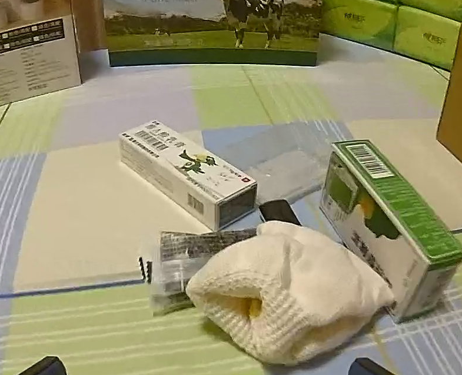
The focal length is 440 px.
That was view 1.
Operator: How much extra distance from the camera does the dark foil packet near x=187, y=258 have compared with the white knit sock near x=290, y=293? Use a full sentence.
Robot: The dark foil packet near x=187, y=258 sits deeper in the scene than the white knit sock near x=290, y=293, by 51mm.
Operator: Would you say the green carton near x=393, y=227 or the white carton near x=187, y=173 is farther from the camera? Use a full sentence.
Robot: Ranking the green carton near x=393, y=227 and the white carton near x=187, y=173 by depth, the farther comes out as the white carton.
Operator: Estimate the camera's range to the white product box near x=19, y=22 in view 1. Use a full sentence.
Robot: The distance between the camera and the white product box near x=19, y=22 in view 1 comes out to 430mm.
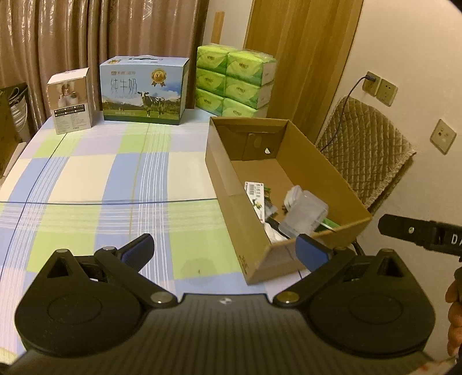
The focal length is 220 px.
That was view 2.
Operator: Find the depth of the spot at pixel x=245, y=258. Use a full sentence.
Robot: The z-distance from the camera to the spot at pixel x=245, y=258 is 325mm.
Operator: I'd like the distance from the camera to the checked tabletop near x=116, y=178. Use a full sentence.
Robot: From where the picture was taken, the checked tabletop near x=116, y=178 is about 460mm away.
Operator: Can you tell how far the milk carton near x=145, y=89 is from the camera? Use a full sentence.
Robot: From the viewpoint of this photo, the milk carton near x=145, y=89 is 576mm away.
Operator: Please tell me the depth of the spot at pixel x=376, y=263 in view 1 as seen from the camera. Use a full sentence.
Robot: In camera coordinates, the spot at pixel x=376, y=263 in view 1 has a depth of 258mm.
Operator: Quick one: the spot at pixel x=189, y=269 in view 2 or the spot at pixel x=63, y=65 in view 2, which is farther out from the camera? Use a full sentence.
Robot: Of the spot at pixel x=63, y=65 in view 2 and the spot at pixel x=189, y=269 in view 2, the camera is farther from the spot at pixel x=63, y=65 in view 2.
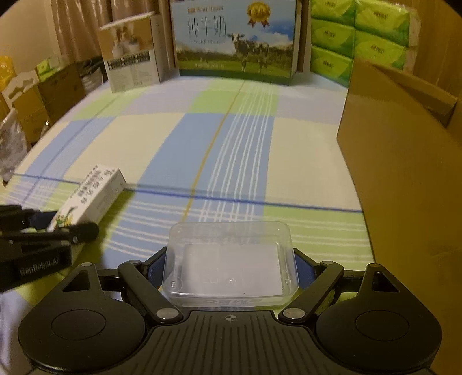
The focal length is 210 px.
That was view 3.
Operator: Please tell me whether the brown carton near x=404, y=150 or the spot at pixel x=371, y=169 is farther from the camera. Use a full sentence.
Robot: Looking at the brown carton near x=404, y=150 and the spot at pixel x=371, y=169, the one further back is the spot at pixel x=371, y=169.
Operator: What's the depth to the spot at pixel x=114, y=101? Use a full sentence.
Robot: The spot at pixel x=114, y=101 sits 406mm from the camera.
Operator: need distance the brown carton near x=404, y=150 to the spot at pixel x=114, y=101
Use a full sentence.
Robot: The distance from the brown carton near x=404, y=150 to the spot at pixel x=114, y=101 is 523mm.
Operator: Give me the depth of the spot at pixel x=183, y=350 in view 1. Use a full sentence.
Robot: The distance between the lens and the spot at pixel x=183, y=350 in view 1 is 226mm.
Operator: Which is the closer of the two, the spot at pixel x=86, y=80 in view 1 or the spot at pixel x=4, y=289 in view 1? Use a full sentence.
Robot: Weighing the spot at pixel x=86, y=80 in view 1 against the spot at pixel x=4, y=289 in view 1 for camera distance, the nearer is the spot at pixel x=4, y=289 in view 1.
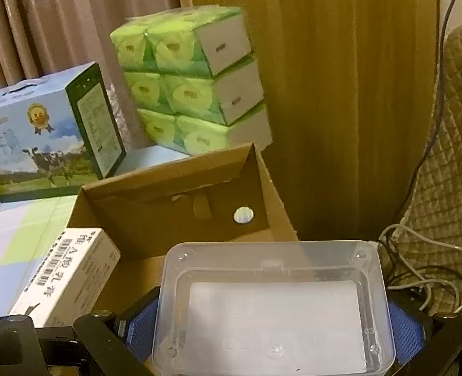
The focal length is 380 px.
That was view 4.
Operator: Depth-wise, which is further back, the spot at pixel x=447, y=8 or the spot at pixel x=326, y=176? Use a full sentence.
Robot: In terms of distance to the camera, between the spot at pixel x=447, y=8 and the spot at pixel x=326, y=176 the larger belongs to the spot at pixel x=326, y=176.
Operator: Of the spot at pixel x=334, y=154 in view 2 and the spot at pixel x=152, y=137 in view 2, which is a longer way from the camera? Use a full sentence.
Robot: Comparing the spot at pixel x=334, y=154 in view 2 with the spot at pixel x=152, y=137 in view 2, the object at greater depth is the spot at pixel x=334, y=154 in view 2.
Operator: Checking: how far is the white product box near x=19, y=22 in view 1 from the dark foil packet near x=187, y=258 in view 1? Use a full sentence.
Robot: distance from the white product box near x=19, y=22 in view 1 to the dark foil packet near x=187, y=258 in view 1 is roughly 358mm
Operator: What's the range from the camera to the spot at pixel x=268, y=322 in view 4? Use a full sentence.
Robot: The distance between the lens and the spot at pixel x=268, y=322 in view 4 is 115mm.
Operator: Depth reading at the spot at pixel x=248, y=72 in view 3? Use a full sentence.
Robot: Relative to the camera, the spot at pixel x=248, y=72 in view 3 sits at a depth of 411mm.
